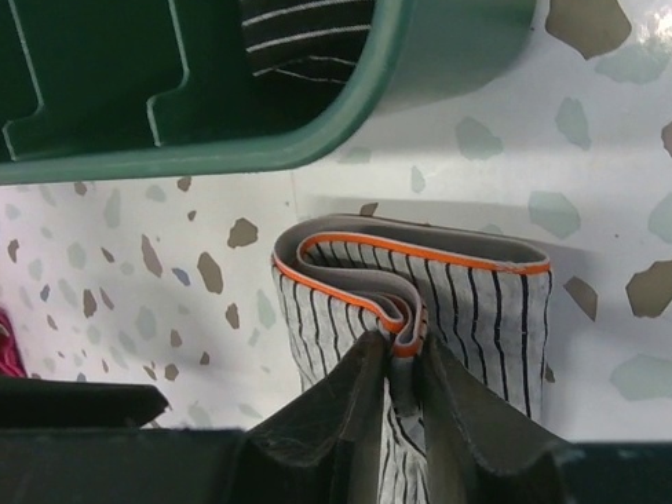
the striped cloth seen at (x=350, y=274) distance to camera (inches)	6.2
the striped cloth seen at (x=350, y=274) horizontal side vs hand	left
